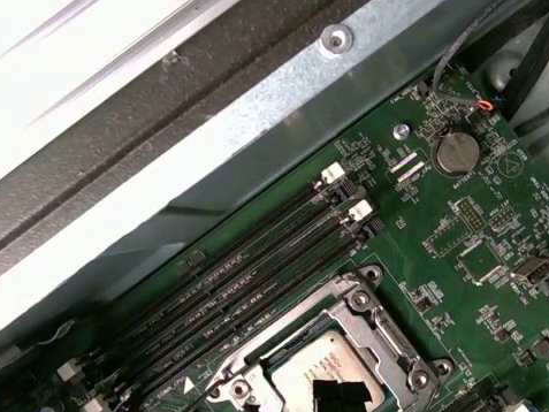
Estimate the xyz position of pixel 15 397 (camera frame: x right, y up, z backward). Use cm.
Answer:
(-12.5, -9.3, -22.7)

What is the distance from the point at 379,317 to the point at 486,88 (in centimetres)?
12.9

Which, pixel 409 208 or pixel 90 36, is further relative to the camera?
pixel 90 36

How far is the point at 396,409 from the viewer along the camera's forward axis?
207mm

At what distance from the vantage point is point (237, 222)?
0.719 ft

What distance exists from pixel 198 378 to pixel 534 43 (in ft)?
0.77

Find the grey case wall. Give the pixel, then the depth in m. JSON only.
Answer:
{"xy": [284, 114], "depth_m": 0.070}

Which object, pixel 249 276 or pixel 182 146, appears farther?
pixel 249 276

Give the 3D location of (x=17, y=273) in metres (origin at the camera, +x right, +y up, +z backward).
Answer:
(-0.040, -0.011, -0.074)

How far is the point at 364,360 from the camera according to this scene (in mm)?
208

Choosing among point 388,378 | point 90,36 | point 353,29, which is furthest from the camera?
point 90,36

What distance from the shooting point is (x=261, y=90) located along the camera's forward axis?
0.07 metres

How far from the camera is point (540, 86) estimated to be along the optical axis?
22.6 cm

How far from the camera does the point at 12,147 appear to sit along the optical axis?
0.24 m

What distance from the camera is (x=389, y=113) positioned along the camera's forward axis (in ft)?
0.71

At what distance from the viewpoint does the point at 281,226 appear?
0.711 feet

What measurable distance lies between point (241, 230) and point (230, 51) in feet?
0.50
